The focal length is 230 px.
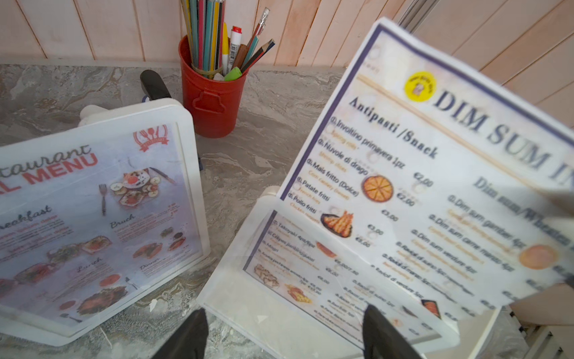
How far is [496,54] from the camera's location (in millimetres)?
487

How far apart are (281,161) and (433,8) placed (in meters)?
0.525

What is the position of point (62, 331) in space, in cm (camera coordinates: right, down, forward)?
(-21.3, 13.5, 20.6)

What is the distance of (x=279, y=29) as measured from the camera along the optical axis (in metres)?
0.489

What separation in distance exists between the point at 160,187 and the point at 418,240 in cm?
18.3

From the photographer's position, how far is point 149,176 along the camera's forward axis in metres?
0.163

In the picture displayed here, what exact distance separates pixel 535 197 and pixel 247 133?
14.94 inches

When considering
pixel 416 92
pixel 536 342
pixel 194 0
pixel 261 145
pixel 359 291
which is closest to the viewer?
pixel 416 92

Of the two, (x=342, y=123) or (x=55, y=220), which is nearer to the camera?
(x=342, y=123)

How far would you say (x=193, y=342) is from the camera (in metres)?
0.078

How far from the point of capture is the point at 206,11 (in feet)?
0.902

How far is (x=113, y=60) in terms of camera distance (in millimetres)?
406

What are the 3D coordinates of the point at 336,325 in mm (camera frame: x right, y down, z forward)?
(43, 118, 191)

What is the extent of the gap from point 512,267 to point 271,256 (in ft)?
0.468

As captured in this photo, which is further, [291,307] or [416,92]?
[291,307]

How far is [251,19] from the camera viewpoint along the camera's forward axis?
45.0 cm

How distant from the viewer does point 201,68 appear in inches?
12.70

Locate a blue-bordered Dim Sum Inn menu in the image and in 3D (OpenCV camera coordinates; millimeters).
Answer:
(457, 178), at (83, 0, 111)
